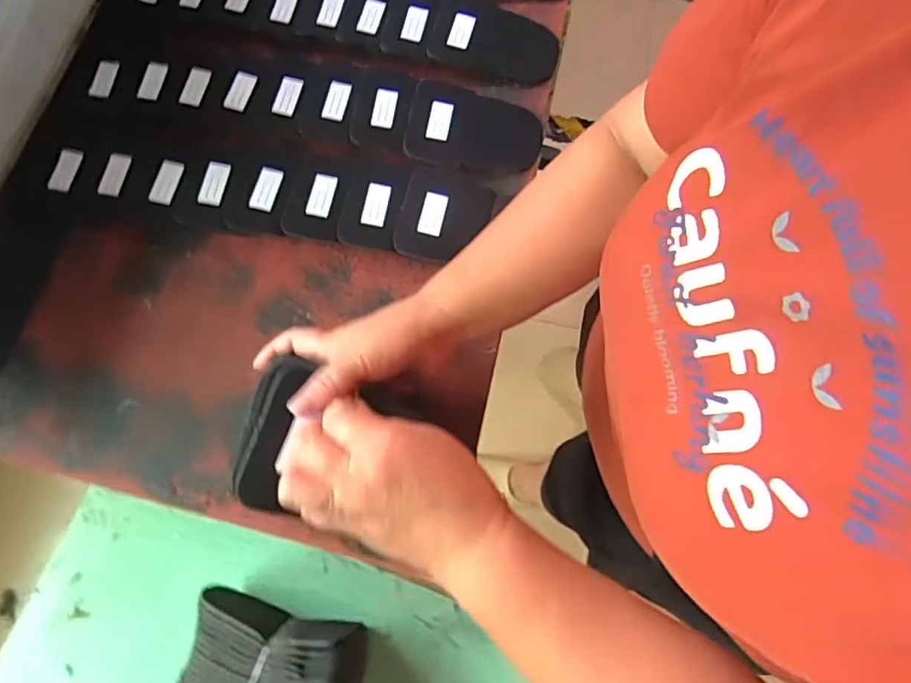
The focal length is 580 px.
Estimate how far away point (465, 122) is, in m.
0.582
